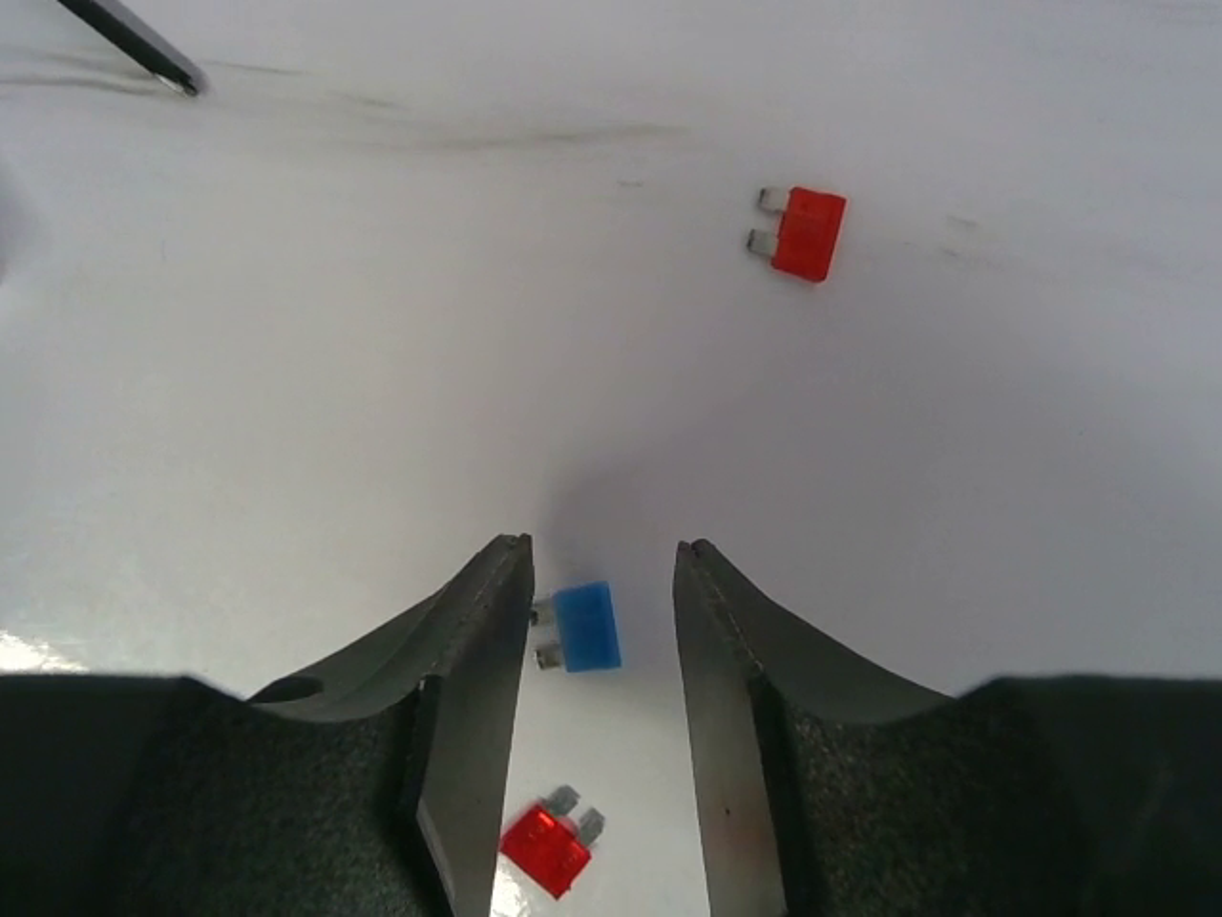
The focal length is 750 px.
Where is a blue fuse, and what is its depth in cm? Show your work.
Pixel: (583, 612)
Edge pixels: (567, 588), (580, 671)
Size in pixels = sqrt((580 - 567)^2 + (671 - 588)^2) = 84 px
Real size ≈ 1.9 cm
Distance = focal length * real size / size in pixels = 750 * 1.9 / 84 = 17.0 cm
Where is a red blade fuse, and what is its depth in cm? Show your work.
Pixel: (548, 849)
Edge pixels: (527, 811), (585, 864)
Size in pixels = sqrt((585 - 527)^2 + (864 - 811)^2) = 79 px
Real size ≈ 1.8 cm
Distance = focal length * real size / size in pixels = 750 * 1.8 / 79 = 17.1 cm
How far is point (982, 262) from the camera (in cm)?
17.6
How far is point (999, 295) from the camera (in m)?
0.18
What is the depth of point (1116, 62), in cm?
17.6
